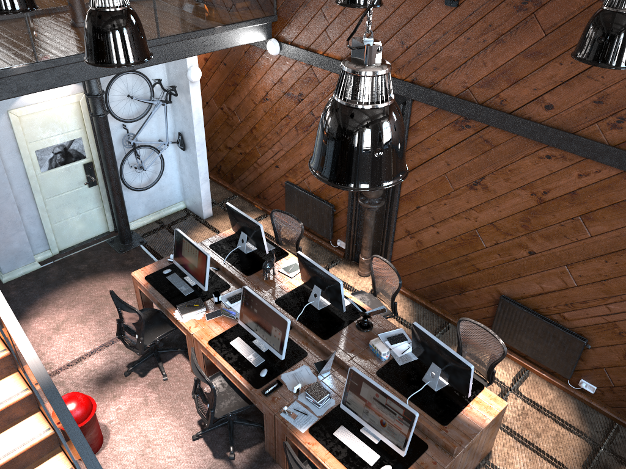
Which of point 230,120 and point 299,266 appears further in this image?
point 230,120

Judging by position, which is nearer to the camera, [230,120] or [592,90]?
[592,90]

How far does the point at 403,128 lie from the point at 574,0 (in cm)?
333

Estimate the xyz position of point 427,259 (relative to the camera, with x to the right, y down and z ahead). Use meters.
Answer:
(1.48, 0.32, 6.99)

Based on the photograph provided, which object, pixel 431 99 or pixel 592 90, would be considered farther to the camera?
pixel 431 99

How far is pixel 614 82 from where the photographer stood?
4.62 meters

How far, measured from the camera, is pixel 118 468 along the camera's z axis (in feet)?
17.3

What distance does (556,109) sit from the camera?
16.6ft

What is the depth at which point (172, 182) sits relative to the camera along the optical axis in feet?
29.0

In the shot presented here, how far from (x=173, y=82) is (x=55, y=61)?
2.57m

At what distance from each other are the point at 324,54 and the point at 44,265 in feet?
16.2

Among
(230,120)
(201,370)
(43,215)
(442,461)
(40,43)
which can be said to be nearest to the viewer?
(442,461)

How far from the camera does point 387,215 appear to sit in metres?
7.22

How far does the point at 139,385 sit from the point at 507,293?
171 inches

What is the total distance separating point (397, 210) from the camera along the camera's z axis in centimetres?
703

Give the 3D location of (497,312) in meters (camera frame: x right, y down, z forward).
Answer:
(2.18, 0.93, 6.40)

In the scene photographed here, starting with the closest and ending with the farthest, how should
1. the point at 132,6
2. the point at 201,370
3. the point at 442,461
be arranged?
the point at 442,461, the point at 201,370, the point at 132,6

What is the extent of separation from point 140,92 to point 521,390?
638 cm

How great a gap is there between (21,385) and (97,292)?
3336 mm

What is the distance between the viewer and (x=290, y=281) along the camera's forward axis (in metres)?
6.53

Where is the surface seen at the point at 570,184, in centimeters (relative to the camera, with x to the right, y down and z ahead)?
(249, -48, 525)

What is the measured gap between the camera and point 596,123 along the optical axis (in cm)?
486

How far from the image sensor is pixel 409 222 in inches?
274
